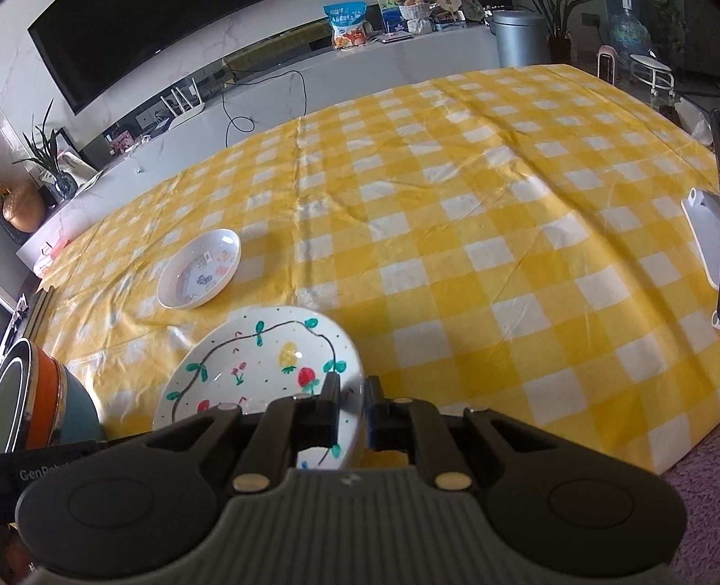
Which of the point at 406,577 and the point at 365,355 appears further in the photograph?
the point at 365,355

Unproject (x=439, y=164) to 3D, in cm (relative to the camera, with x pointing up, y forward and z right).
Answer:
(13.0, 32.7, 8.0)

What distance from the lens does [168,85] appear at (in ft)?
4.499

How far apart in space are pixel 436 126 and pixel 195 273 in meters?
0.326

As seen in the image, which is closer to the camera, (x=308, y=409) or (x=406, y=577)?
(x=406, y=577)

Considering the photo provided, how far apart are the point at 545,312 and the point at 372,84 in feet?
5.042

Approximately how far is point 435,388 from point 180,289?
0.847ft

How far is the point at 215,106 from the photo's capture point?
1.324 m

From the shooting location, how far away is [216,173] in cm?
47.8

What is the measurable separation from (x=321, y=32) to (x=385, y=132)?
151.3cm

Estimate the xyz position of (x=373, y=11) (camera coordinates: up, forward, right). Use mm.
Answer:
(1426, 1311, 77)

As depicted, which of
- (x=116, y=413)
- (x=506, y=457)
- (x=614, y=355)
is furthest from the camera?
(x=116, y=413)

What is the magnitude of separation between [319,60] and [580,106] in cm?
136.2

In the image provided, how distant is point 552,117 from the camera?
1.131 feet

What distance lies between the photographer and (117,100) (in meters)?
1.327

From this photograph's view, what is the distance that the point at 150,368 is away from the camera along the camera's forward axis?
26.0 cm

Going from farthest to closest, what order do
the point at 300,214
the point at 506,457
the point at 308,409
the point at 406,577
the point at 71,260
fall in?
the point at 71,260, the point at 300,214, the point at 308,409, the point at 506,457, the point at 406,577

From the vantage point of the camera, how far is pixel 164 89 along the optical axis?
54.25 inches

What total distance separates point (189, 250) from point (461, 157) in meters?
0.303

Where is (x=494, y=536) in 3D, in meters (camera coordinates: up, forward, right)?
(-0.037, 0.040, 0.021)

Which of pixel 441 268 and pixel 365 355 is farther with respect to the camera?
pixel 441 268

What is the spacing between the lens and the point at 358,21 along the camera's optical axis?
51.08 inches

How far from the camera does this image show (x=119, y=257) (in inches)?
16.52
